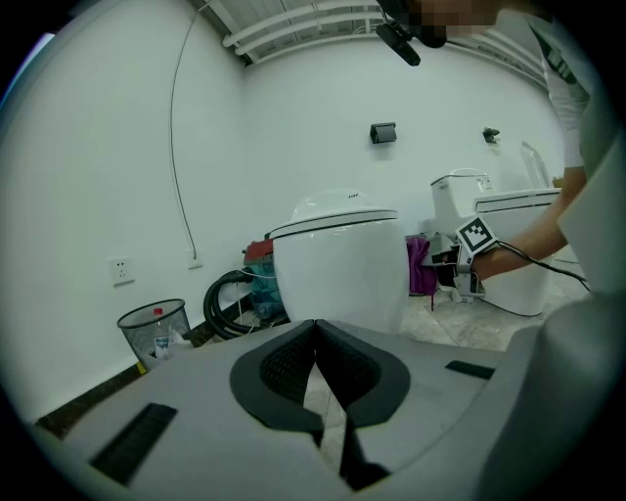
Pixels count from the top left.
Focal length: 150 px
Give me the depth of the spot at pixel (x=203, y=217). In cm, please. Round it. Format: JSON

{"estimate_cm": 72}

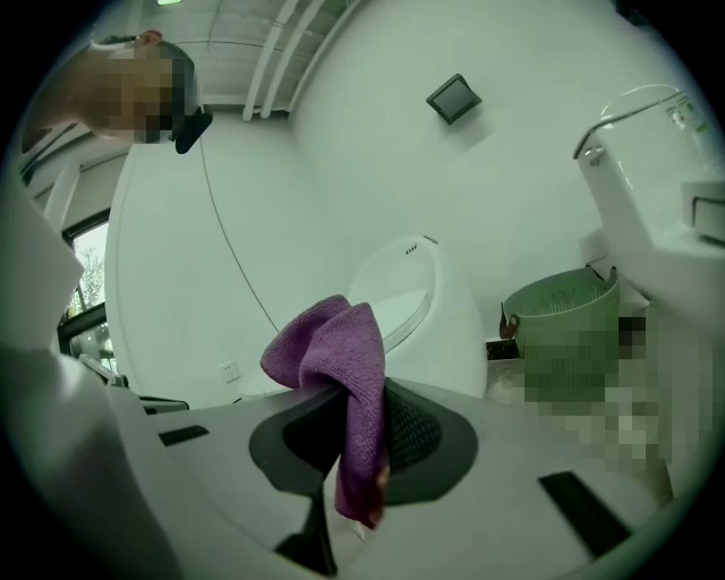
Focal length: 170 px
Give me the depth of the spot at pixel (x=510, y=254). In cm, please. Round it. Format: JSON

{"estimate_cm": 53}

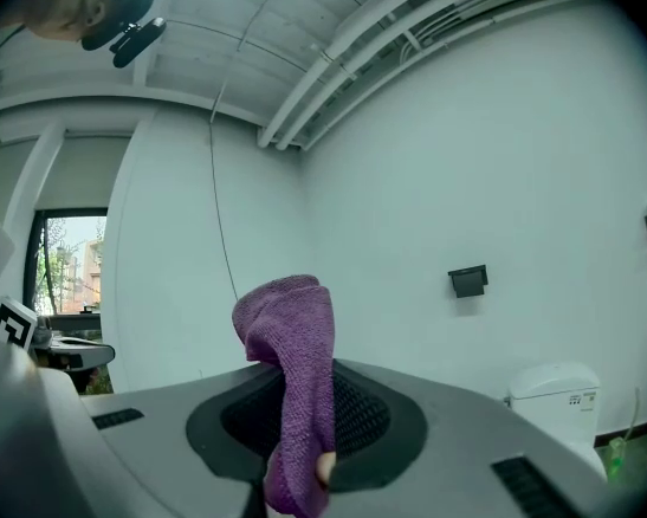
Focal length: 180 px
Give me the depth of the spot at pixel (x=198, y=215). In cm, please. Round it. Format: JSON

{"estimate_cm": 104}

